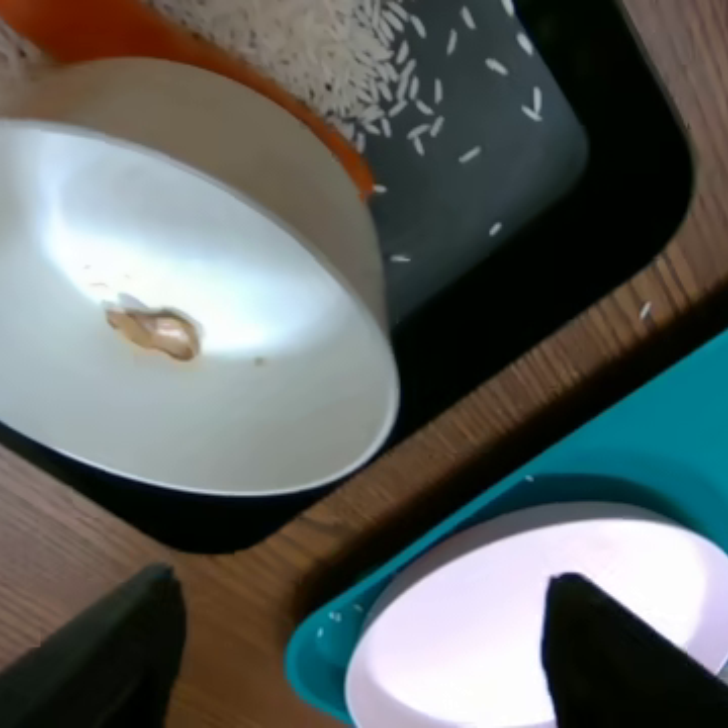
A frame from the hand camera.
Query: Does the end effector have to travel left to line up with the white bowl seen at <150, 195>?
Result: Yep
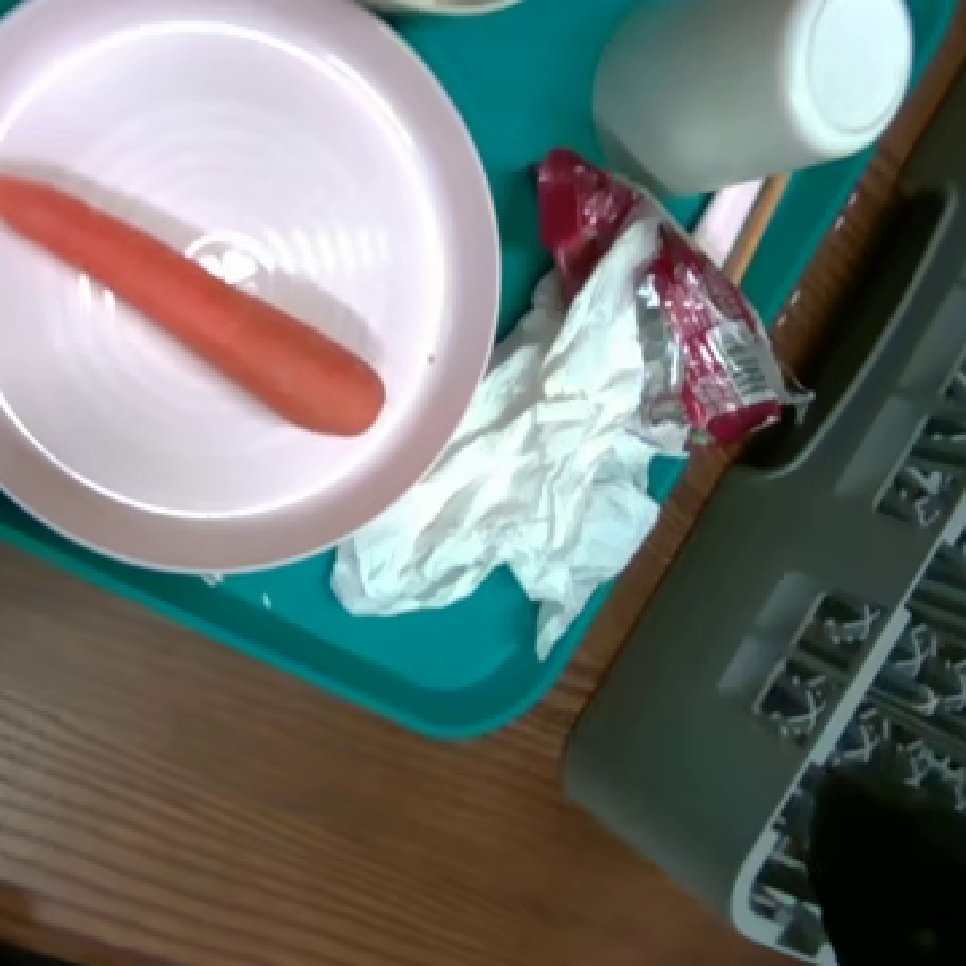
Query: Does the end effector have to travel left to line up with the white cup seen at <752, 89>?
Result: Nope
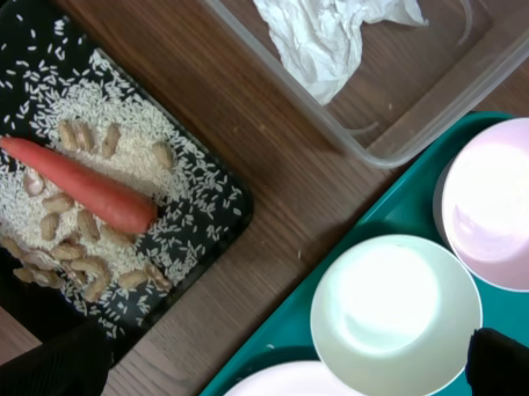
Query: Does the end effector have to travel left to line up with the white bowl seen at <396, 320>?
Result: Nope
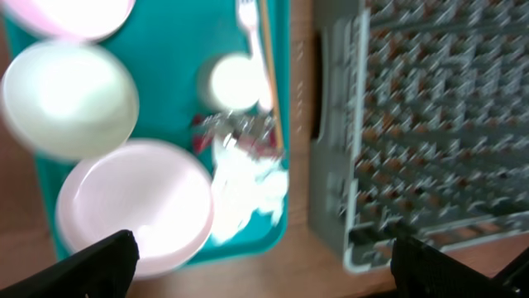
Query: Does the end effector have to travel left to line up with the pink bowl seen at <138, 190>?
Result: Yep
